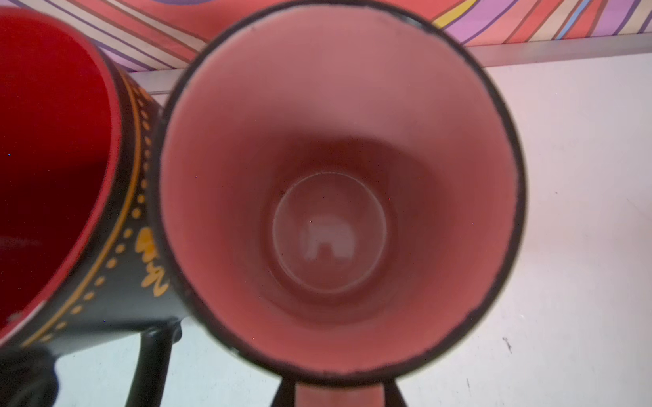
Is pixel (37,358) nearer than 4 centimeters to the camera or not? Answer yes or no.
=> no
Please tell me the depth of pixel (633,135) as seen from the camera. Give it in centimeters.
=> 18.3 centimeters
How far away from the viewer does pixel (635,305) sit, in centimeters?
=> 15.9 centimeters
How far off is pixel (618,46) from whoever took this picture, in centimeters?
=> 21.3 centimeters
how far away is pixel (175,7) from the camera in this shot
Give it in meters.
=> 0.186 meters
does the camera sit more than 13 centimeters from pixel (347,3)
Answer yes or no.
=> no
